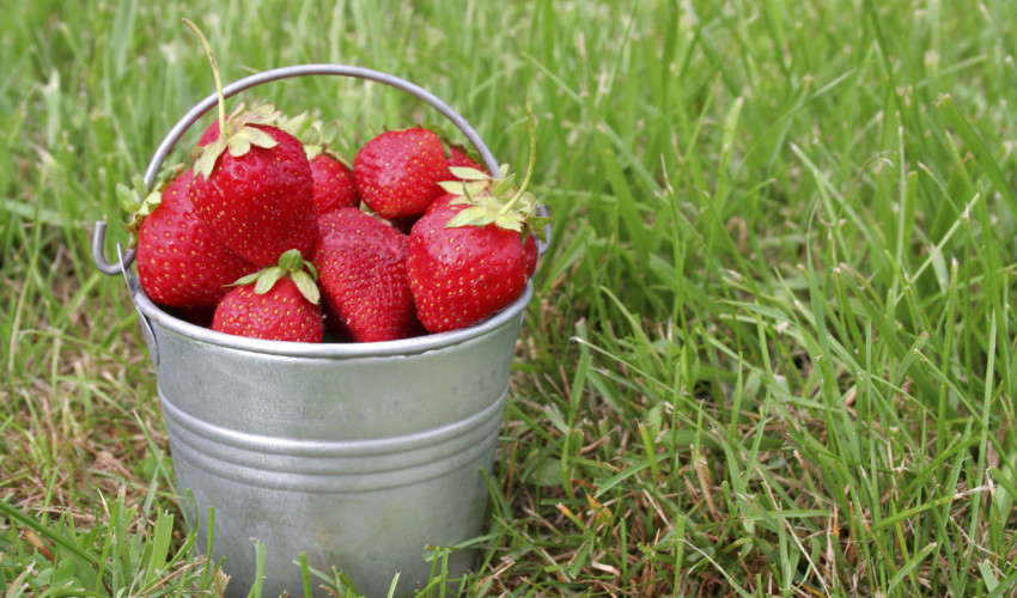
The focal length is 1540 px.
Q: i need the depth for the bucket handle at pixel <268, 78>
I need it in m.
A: Approx. 0.41 m.
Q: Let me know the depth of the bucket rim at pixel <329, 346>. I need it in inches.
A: Approx. 15 in.
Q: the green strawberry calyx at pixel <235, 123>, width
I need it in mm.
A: Approx. 23 mm.
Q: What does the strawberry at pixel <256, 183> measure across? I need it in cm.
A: Approx. 3 cm.
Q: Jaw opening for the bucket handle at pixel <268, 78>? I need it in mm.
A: Approx. 98 mm.
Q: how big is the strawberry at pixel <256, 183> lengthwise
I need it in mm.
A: Approx. 63 mm.
